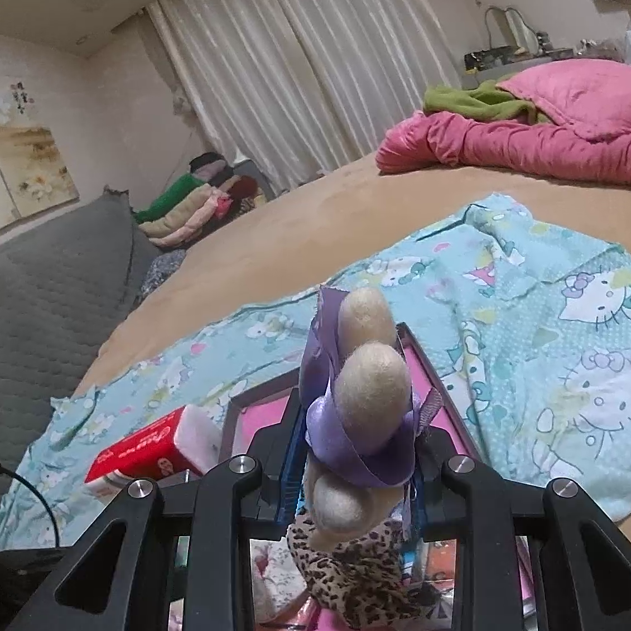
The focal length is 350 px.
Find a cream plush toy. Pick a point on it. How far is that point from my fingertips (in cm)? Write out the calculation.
Where the fingertips would meet: at (358, 404), depth ≈ 12.9 cm
Cream plush toy: at (370, 391), depth ≈ 7.3 cm
Forward = object depth − fingertip depth = 7.3 − 12.9 = -5.6 cm
Right of the fingertips ≈ 0.2 cm
Down from the fingertips ≈ -1.9 cm
Total distance = √(forward² + right² + down²) = √((-5.6)² + 0.2² + (-1.9)²) = 5.9 cm
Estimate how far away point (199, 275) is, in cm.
108.3
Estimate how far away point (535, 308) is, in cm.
32.0
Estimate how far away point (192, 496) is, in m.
0.066
